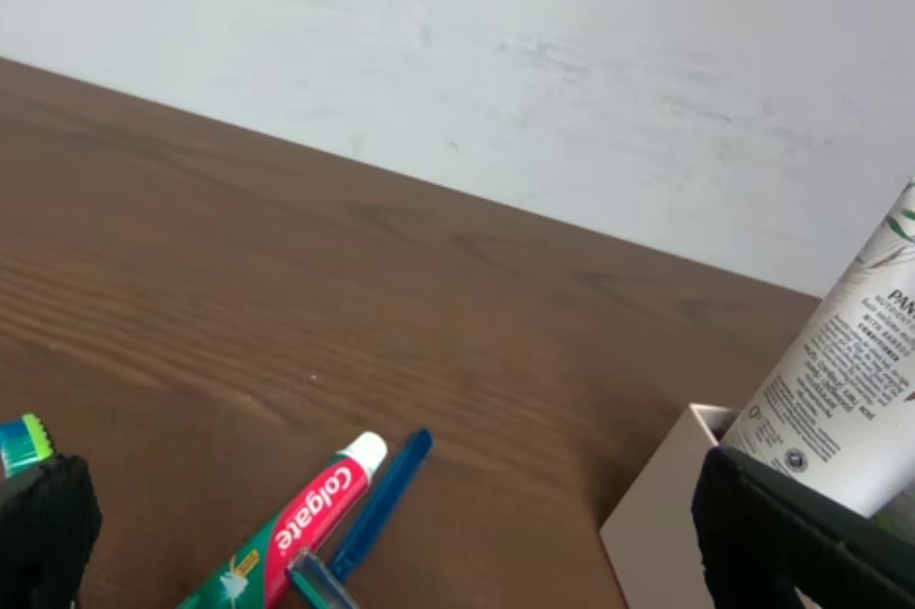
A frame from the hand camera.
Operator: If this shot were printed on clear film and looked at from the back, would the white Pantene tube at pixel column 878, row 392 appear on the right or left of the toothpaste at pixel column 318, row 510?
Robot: left
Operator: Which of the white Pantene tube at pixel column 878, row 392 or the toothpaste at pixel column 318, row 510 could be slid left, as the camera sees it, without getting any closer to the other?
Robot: the toothpaste
